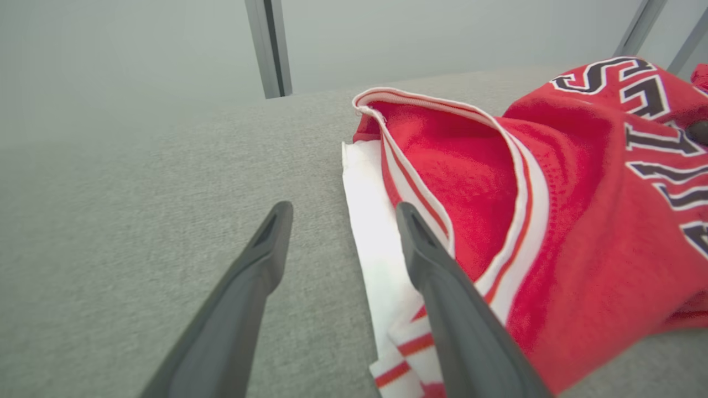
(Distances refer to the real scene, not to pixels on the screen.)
Query: Length of the straight line joining the spot at (189, 170) and the spot at (494, 204)? Roughly is fine.
Result: 215 millimeters.
Query: camera distance: the spot at (328, 143) less than the spot at (632, 373)?
Result: Nope.
Query: Need the closer of the spot at (494, 204) and the spot at (189, 170) to the camera.
Result: The spot at (494, 204).
Query: Which of these two is further from the camera: the spot at (281, 255), the spot at (607, 114)?
Result: The spot at (607, 114).
